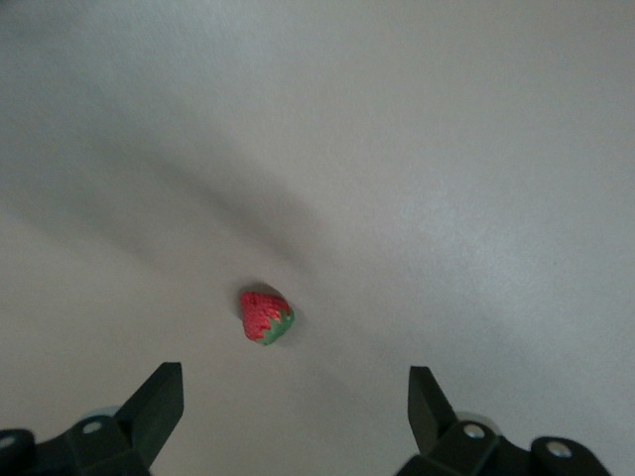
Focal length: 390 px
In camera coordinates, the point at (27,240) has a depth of 0.24 meters.
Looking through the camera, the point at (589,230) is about 0.25 meters away.
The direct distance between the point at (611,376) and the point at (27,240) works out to 0.41 meters.
